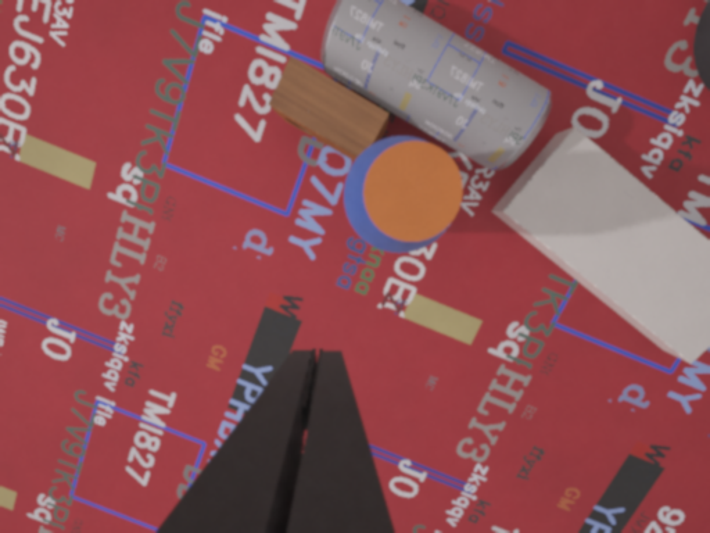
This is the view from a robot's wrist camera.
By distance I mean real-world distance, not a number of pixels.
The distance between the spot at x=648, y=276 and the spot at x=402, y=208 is 0.222 metres.
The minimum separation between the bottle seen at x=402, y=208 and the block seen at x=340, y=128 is 0.004 metres.
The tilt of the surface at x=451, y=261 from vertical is 90 deg.
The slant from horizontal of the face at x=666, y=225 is 0 deg.
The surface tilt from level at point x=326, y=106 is 0 deg.
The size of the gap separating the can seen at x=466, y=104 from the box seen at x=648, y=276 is 0.019 metres.
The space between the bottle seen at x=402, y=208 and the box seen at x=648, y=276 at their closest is 0.050 metres.
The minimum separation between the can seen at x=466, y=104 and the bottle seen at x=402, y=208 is 0.023 metres.
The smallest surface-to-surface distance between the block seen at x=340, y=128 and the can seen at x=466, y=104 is 0.006 metres.
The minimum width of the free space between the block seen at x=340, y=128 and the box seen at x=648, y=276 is 0.096 metres.
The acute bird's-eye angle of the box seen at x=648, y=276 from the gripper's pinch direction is 37 deg.
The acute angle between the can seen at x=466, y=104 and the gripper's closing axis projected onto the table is 29 deg.
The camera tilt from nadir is 11 deg.
